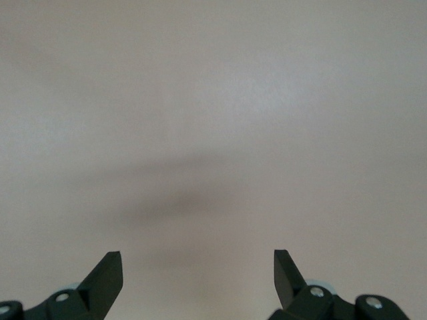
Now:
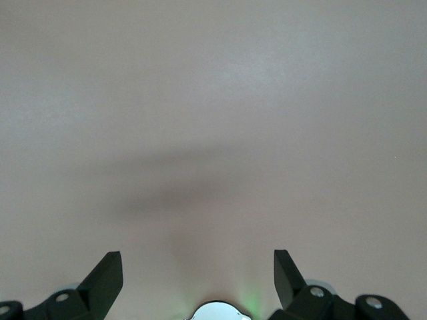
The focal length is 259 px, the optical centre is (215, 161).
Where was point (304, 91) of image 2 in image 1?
[337, 127]
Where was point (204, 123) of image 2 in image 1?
[232, 160]
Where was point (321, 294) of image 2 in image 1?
on the gripper
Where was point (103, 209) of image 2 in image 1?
[121, 250]
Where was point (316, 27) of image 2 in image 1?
[350, 63]
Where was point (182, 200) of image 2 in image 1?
[207, 240]
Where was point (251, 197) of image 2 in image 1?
[281, 238]
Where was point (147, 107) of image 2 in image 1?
[172, 142]
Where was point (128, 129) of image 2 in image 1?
[151, 165]
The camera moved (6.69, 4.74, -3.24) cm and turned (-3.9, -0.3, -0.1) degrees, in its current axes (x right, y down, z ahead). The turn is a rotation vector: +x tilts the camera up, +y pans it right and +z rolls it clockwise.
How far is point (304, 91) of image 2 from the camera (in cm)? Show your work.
In image 1: (337, 127)
Lens distortion: small
Without the rotation = (337, 127) rotated by (3.9, 0.3, 0.1) degrees = (340, 109)
Disparity in x = 340 - 304 = 36 px
Pixels from centre = 340 - 215 = 125 px
Depth = (focal length * move right - pixels from centre * move ahead) / disparity = (259 * 6.69 - 125 * (-3.24)) / 36 = (1732.71 - (-405)) / 36 = 2137.71 / 36 = 59.4 cm
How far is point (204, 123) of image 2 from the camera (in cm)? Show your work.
In image 1: (232, 160)
Lens distortion: small
Without the rotation = (232, 160) rotated by (3.9, 0.3, 0.1) degrees = (233, 142)
Disparity in x = 233 - 204 = 29 px
Pixels from centre = 233 - 215 = 18 px
Depth = (focal length * move right - pixels from centre * move ahead) / disparity = (259 * 6.69 - 18 * (-3.24)) / 29 = (1732.71 - (-58.32)) / 29 = 1791.03 / 29 = 61.8 cm
